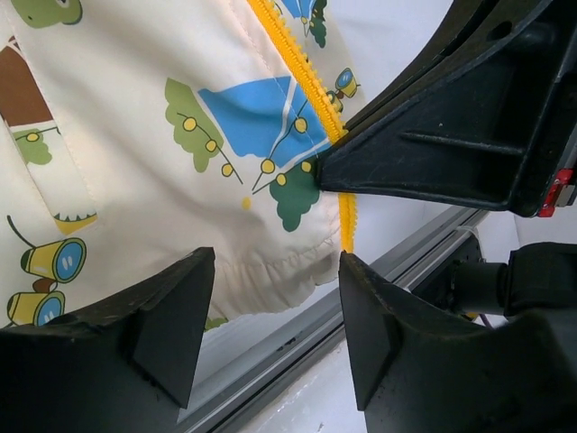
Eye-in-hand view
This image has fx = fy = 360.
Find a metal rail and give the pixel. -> (297, 334)
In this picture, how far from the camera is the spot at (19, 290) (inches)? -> 6.0 in
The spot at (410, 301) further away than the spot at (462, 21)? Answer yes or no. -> no
